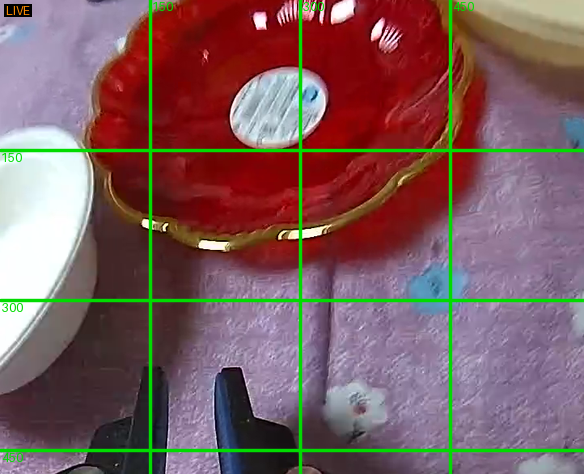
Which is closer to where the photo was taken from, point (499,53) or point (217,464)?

point (217,464)

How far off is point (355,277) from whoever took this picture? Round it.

7 in

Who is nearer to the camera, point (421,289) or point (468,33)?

point (421,289)

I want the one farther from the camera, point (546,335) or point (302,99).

point (302,99)

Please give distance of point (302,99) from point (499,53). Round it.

3 in

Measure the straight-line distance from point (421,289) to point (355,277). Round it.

1 in

